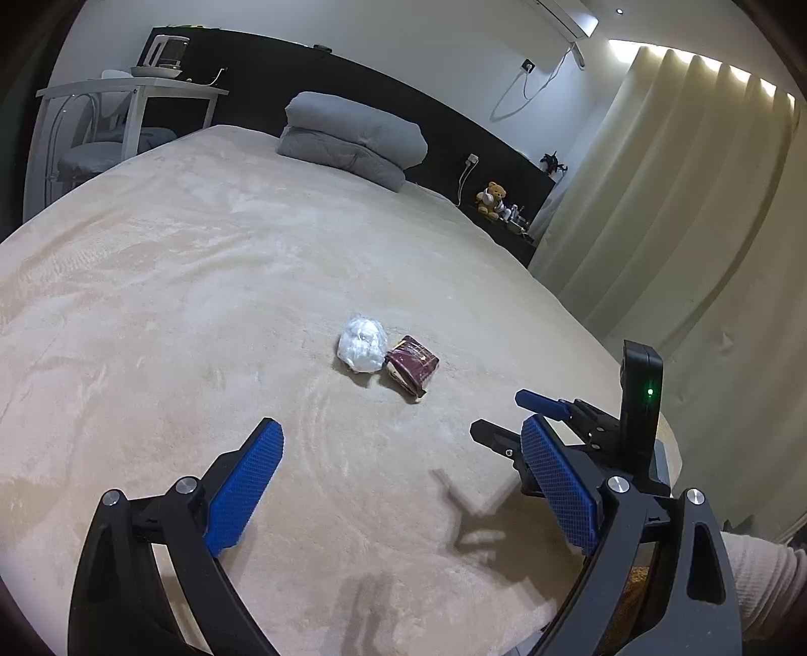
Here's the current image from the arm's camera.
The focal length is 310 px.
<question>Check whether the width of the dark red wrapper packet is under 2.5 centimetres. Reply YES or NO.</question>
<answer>NO</answer>
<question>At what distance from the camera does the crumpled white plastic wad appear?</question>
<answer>around 29.8 centimetres</answer>
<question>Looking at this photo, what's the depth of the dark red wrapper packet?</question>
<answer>around 32.2 centimetres</answer>
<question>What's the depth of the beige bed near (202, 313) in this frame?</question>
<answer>around 25.4 centimetres</answer>
